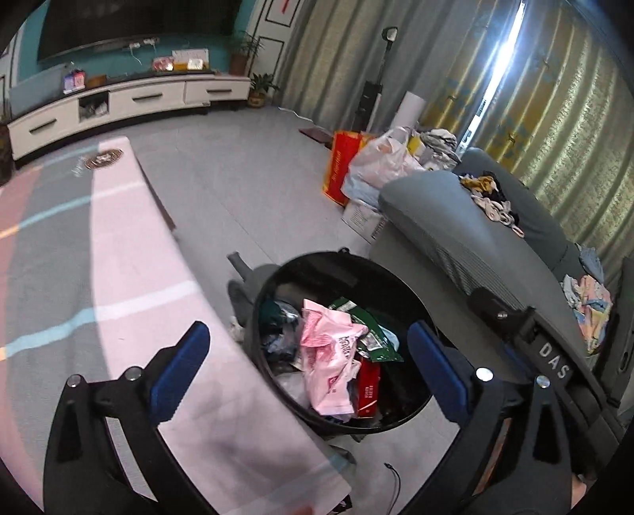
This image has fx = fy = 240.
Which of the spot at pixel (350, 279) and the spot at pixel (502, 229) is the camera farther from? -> The spot at pixel (502, 229).
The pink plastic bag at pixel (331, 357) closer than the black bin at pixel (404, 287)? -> Yes.
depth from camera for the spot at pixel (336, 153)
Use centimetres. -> 109.3 centimetres.
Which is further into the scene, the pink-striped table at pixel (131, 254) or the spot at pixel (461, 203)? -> The spot at pixel (461, 203).
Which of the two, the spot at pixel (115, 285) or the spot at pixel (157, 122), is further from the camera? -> The spot at pixel (157, 122).
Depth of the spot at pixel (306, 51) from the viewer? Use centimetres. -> 182.3 centimetres.
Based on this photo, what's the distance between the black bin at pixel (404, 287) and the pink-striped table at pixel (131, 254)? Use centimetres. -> 33.9 centimetres.
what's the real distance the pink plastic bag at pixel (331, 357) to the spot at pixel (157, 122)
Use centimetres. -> 197.2 centimetres.
